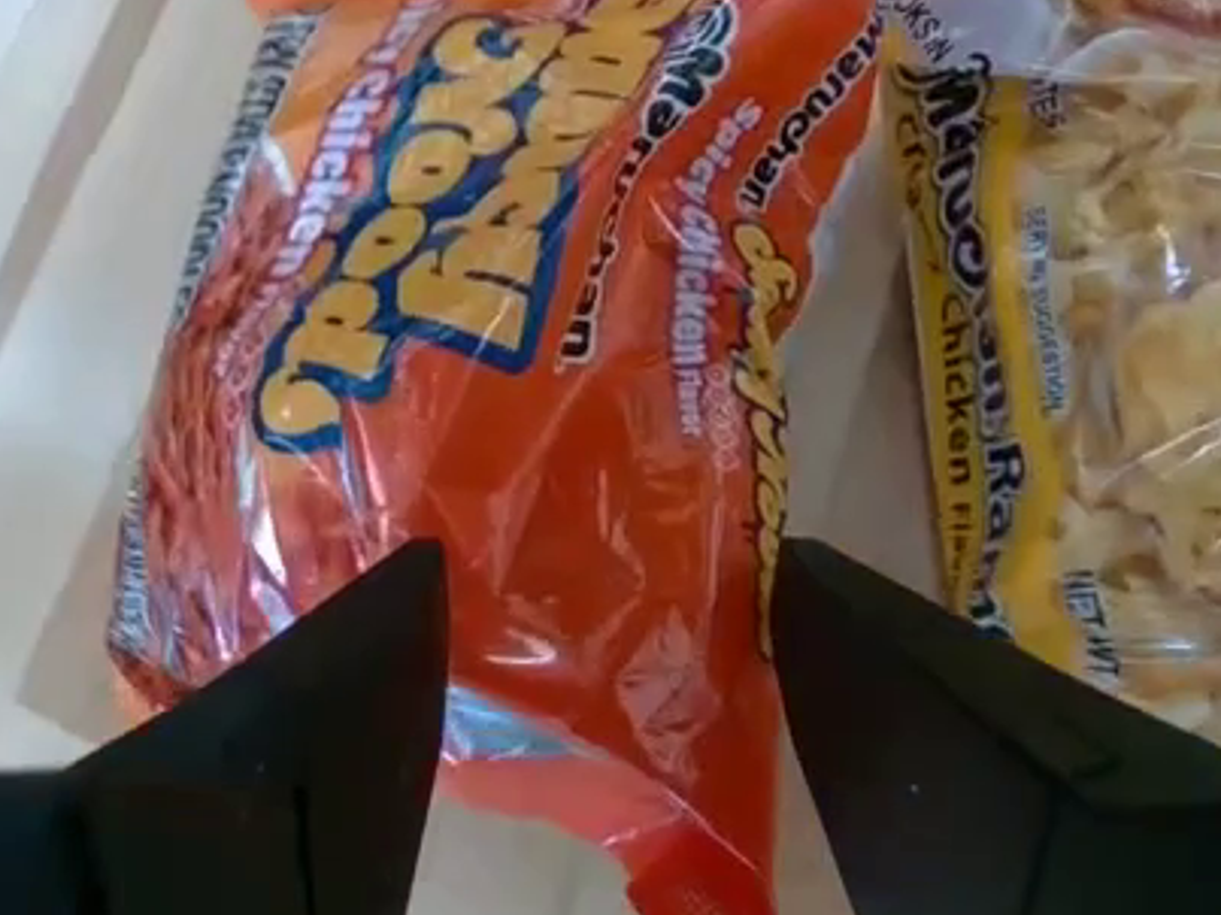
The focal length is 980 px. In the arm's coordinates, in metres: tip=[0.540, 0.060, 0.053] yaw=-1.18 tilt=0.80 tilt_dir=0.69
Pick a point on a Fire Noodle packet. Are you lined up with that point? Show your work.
Fire Noodle packet: at (495, 277)
Spot straight below the gripper: (618, 581)
Offset right in the picture ≈ -0.010 m
Offset up in the picture ≈ 0.033 m
Picture right, in the arm's axes = (cos(yaw), sin(yaw)) = (cos(-1.18), sin(-1.18)) = (0.381, -0.925)
Picture up, in the arm's axes = (-sin(yaw), cos(yaw)) = (0.925, 0.381)
Move = offset right × picture right + offset up × picture up = -0.010 × (0.381, -0.925) + 0.033 × (0.925, 0.381) = (0.027, 0.022) m
Target = tip + move = (0.540, 0.060) + (0.027, 0.022) = (0.567, 0.082) m
Distance to move = √(0.027² + 0.022²) = 0.035 m
Lined up (within 0.02 m)? 0.035 ≥ 0.02, so no
